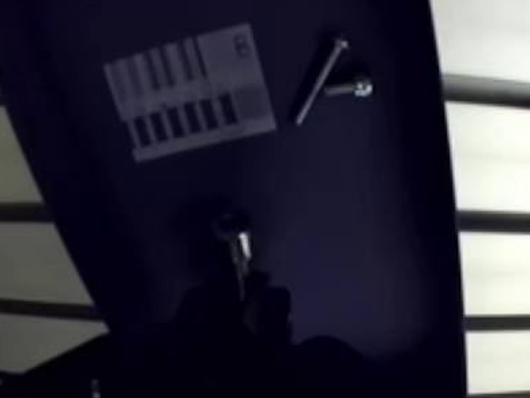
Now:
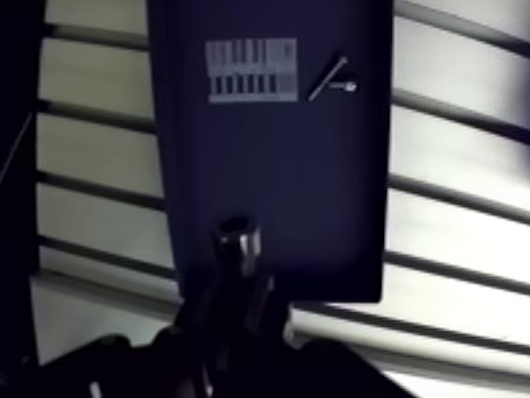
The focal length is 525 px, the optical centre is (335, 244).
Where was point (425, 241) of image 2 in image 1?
[514, 293]
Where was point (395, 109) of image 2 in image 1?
[450, 106]
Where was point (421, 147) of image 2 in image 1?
[491, 161]
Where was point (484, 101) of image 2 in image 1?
out of view
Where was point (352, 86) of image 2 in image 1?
[365, 88]
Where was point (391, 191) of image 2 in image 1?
[462, 233]
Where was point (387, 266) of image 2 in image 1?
[470, 335]
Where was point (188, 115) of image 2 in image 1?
[112, 188]
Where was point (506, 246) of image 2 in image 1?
out of view
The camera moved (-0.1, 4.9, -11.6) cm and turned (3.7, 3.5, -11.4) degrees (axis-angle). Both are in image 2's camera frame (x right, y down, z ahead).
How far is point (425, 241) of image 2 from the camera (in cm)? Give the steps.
Match in image 1: (514, 293)
Lens distortion: too large to triangulate
Depth by eye ≈ 32.9 cm
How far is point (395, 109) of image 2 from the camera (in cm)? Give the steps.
Match in image 1: (450, 106)
Lens distortion: too large to triangulate
Depth by eye ≈ 29.1 cm
